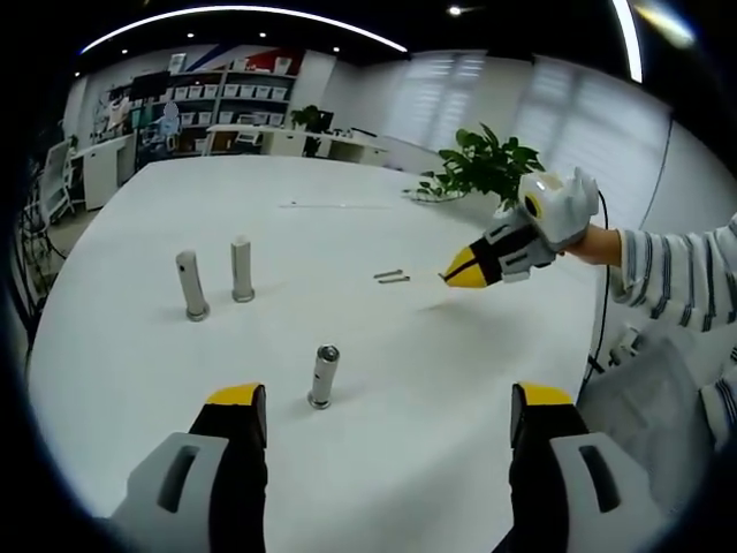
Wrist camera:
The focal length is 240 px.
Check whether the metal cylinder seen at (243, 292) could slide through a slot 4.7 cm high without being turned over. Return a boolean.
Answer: false
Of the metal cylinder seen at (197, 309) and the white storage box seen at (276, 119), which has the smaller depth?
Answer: the metal cylinder
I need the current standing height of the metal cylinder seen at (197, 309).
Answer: 6.5 cm
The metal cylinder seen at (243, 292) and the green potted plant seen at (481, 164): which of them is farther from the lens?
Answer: the green potted plant
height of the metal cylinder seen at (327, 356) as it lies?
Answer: 6.4 cm
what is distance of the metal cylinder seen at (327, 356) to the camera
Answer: 13.3 cm
